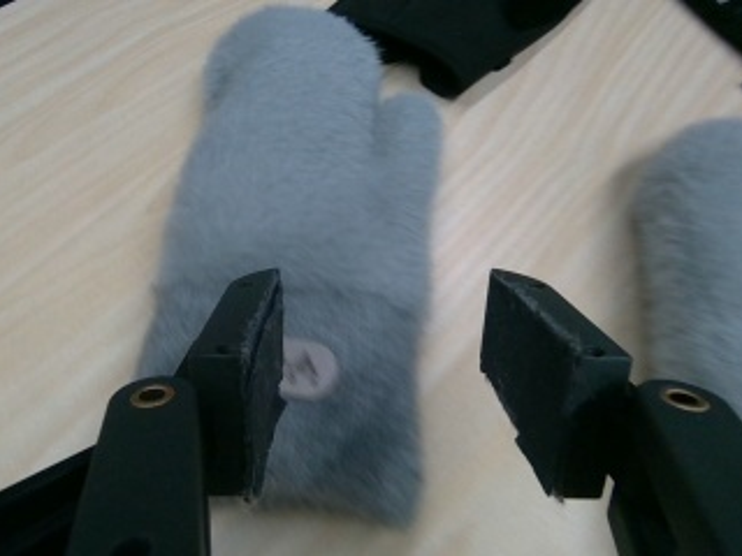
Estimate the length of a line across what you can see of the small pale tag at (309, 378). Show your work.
Actual size ≈ 1.6 cm
Opposite edges: (307, 399), (313, 341)
Size in pixels = √((313 − 307)² + (399 − 341)²) = 58 px
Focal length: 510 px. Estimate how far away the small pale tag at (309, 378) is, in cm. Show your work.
Depth = focal length × actual size / size in pixels = 510 × 1.6 / 58 = 14.1 cm
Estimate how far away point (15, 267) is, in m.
0.19
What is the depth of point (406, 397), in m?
0.14
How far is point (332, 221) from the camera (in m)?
0.17
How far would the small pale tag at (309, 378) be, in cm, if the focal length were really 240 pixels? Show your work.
Depth = focal length × actual size / size in pixels = 240 × 1.6 / 58 = 6.6 cm
